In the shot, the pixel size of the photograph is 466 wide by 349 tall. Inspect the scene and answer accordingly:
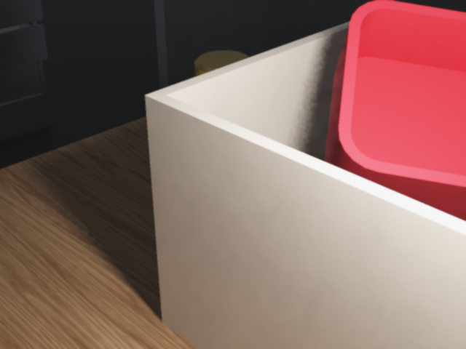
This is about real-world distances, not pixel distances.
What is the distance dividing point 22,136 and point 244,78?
96.76 inches

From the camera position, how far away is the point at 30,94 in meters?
2.869

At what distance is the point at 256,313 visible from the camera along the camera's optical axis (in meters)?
0.536

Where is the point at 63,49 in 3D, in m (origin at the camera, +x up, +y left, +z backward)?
(0.658, 0.886, -3.801)

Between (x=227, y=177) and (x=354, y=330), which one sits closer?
(x=354, y=330)

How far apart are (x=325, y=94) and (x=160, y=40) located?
1.820m

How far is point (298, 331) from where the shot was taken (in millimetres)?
507

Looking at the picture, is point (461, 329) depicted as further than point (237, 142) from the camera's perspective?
No

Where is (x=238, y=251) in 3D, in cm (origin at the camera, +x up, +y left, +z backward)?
(-5.6, -0.4, -52.5)

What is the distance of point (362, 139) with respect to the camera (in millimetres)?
542

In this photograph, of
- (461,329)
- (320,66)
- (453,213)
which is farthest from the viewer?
(320,66)

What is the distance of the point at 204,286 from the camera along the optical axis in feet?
1.885

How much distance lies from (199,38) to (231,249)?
205.4 cm

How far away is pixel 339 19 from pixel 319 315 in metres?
3.872

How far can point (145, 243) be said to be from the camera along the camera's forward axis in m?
0.756

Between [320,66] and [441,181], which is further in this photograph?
[320,66]

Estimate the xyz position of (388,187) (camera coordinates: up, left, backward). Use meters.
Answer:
(-0.009, -0.103, -0.479)

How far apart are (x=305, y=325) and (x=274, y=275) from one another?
0.132 feet

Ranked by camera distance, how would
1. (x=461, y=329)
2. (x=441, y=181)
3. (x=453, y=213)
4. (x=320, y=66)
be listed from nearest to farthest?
(x=461, y=329)
(x=441, y=181)
(x=453, y=213)
(x=320, y=66)

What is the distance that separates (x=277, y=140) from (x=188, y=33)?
73.88 inches

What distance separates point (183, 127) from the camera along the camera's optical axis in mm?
520

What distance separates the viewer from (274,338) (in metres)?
0.531

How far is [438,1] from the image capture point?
4.486 meters
